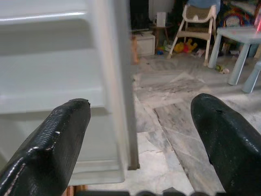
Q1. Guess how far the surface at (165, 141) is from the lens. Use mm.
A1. It's 1092 mm away.

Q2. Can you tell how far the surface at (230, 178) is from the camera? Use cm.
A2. 6.8 cm.

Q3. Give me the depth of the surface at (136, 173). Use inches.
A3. About 36.1 in from the camera.

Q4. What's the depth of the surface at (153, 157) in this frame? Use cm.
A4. Somewhere near 100.2 cm.

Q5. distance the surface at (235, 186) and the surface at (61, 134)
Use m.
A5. I'd say 0.073 m.

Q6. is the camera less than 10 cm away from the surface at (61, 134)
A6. Yes.

